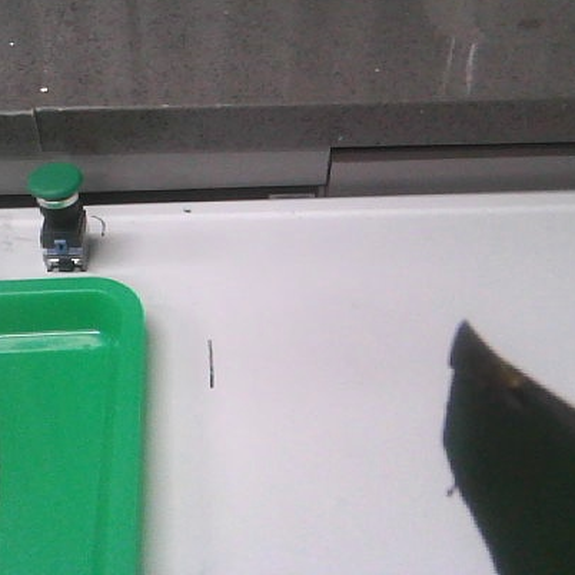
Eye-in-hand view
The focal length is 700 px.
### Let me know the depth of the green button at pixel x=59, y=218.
It's about 19.3 in away.

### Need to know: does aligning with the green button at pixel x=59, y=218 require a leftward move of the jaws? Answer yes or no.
yes

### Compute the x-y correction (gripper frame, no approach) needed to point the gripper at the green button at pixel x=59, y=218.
The gripper should go 4.1 in left and 4.1 in down.

